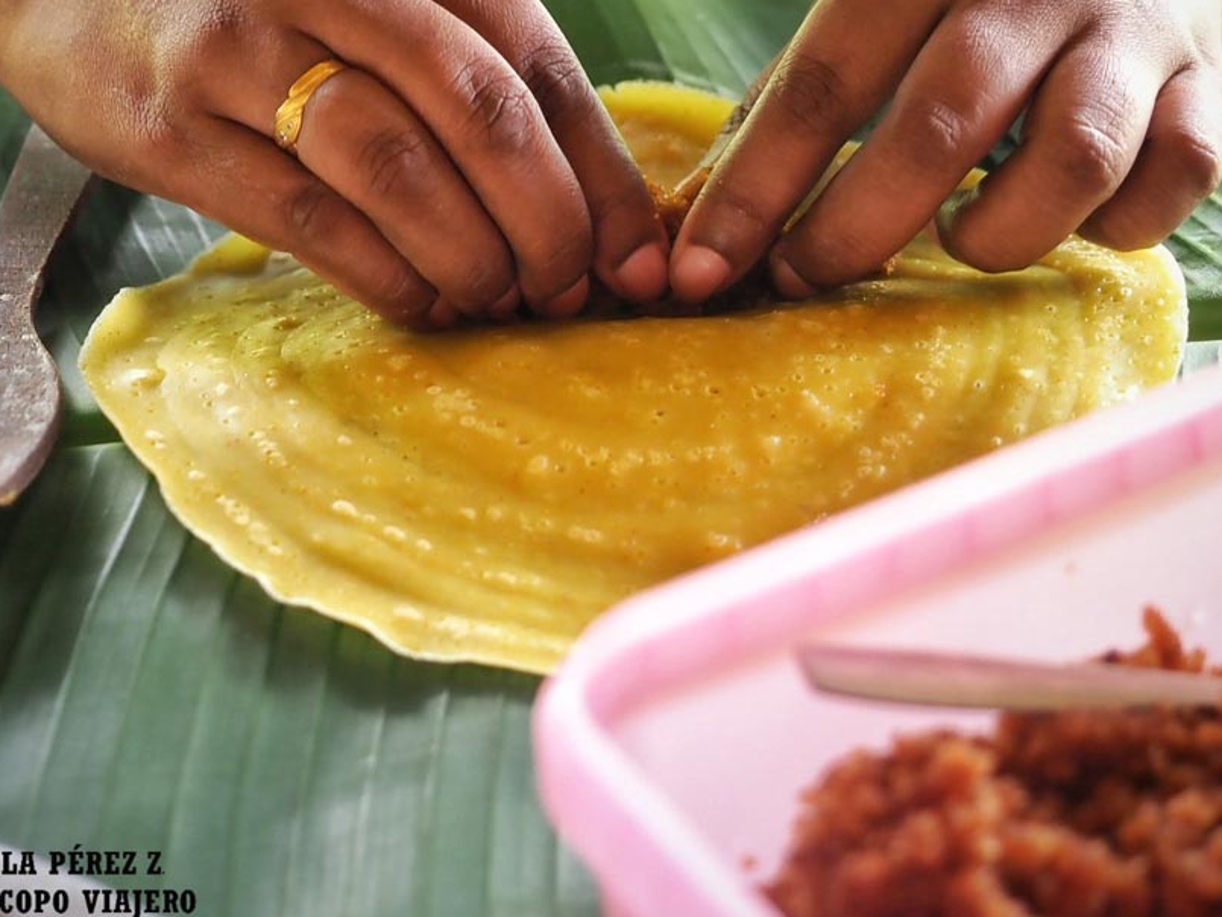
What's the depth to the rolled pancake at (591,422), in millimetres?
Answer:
approx. 472 mm
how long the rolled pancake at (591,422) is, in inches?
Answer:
approx. 7.5 in
